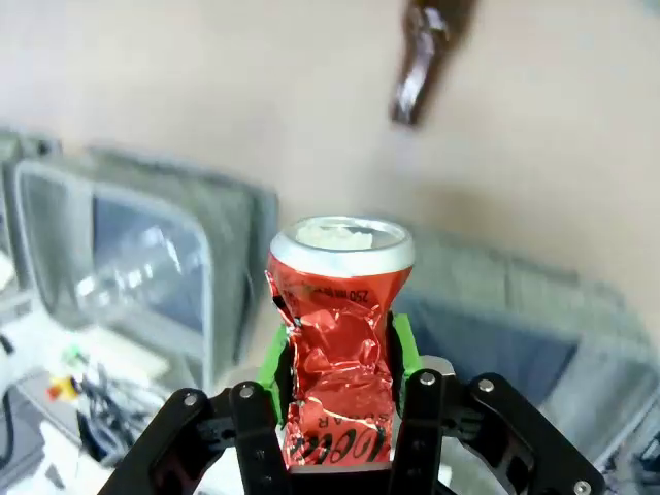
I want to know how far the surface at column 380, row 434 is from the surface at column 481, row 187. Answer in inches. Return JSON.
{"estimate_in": 7.7}

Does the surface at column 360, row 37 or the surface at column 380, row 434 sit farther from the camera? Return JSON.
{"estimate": "surface at column 360, row 37"}

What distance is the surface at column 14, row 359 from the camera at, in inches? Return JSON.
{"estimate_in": 20.9}

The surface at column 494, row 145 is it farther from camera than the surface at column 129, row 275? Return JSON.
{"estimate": false}

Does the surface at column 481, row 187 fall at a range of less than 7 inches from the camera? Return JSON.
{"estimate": false}

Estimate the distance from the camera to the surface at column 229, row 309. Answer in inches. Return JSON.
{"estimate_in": 12.2}

